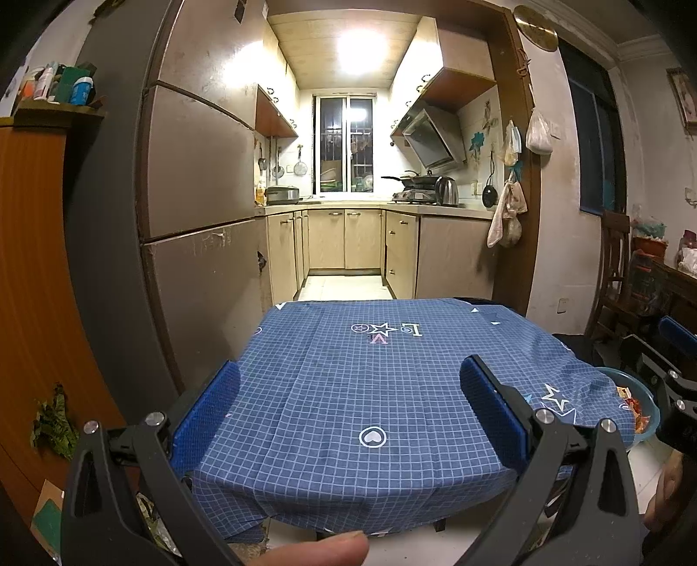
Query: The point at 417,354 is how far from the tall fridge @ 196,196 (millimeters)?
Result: Roughly 618 millimeters
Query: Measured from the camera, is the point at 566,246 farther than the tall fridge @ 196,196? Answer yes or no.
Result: Yes
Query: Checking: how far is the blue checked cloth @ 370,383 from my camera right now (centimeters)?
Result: Roughly 42.1 centimeters
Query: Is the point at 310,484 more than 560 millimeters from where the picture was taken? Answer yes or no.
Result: No
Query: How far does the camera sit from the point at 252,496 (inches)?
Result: Roughly 9.1 inches
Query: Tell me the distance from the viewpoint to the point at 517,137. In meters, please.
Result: Roughly 1.010 meters
